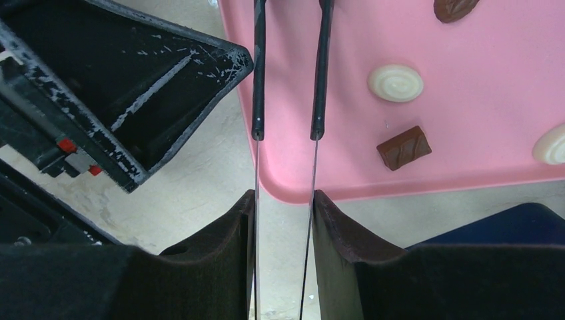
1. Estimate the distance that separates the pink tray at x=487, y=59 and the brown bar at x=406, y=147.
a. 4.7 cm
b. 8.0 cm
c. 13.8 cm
b
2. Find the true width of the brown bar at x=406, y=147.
2.2 cm.
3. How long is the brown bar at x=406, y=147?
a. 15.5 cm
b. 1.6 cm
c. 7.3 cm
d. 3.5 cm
d
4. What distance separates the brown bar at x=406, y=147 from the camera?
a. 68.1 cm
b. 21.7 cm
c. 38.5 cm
b
